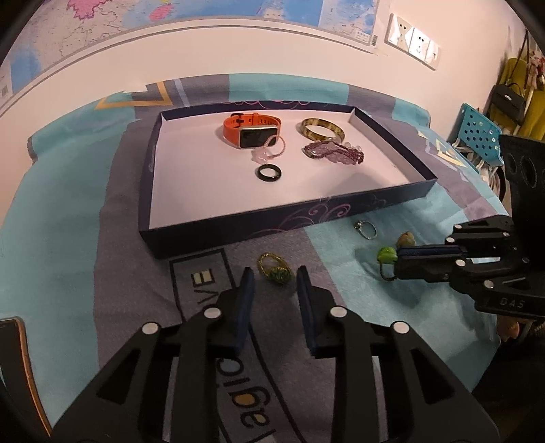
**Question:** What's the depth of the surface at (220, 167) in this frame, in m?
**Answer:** Along the camera's viewing axis, the surface at (220, 167) is 0.191m out.

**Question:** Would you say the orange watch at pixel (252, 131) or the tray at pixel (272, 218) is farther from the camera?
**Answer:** Between the orange watch at pixel (252, 131) and the tray at pixel (272, 218), the one lying at greater depth is the orange watch.

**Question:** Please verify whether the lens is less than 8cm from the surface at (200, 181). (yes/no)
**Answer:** no

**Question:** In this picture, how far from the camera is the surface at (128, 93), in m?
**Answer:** Looking through the camera, the surface at (128, 93) is about 0.234m away.

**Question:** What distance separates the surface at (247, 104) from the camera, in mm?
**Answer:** In this image, the depth of the surface at (247, 104) is roughly 242mm.

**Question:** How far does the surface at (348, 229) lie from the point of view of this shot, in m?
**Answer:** The distance from the camera to the surface at (348, 229) is 0.167m.

